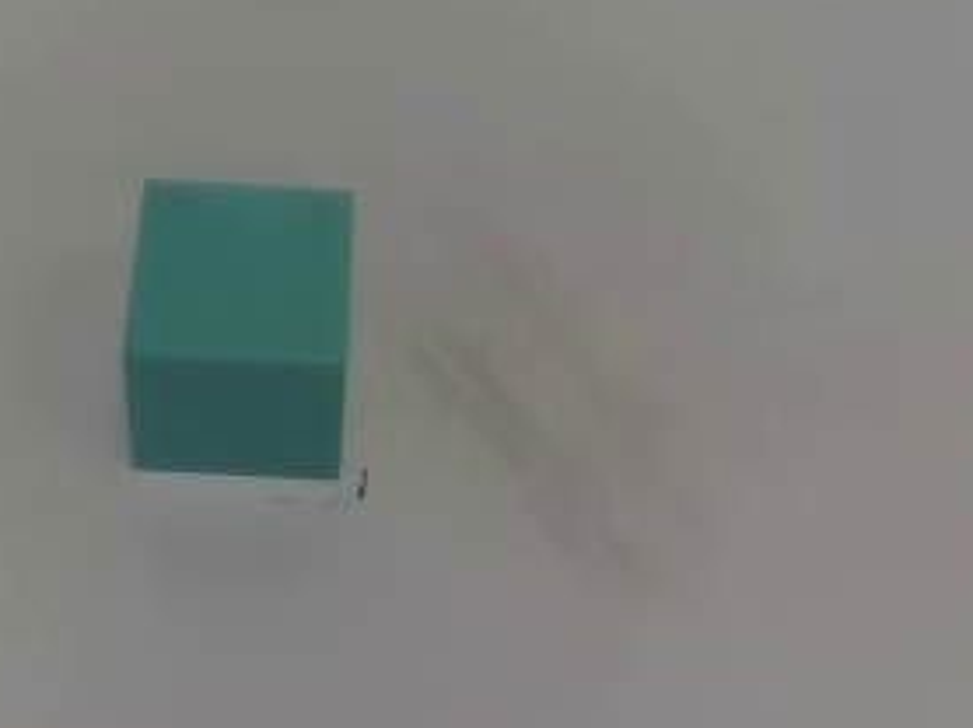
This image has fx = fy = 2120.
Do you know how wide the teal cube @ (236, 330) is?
Approx. 3.9 centimetres.
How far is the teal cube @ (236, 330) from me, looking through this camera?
Approx. 37.5 centimetres.
